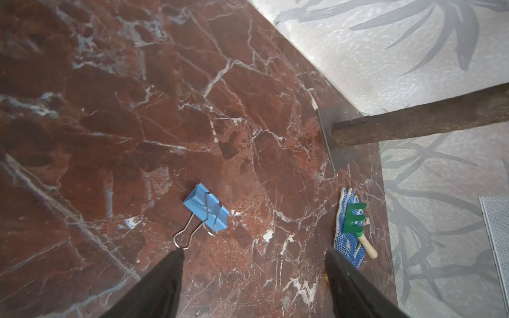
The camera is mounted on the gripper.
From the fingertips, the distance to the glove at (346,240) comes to 15.0 inches.
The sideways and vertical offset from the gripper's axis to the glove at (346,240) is 8.1 inches right and 9.5 inches down.
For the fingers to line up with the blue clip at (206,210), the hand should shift 1.9 inches left.
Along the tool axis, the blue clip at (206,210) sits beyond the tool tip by 3.2 inches.
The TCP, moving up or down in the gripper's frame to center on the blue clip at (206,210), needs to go 1.6 inches down.
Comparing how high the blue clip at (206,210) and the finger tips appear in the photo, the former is higher.
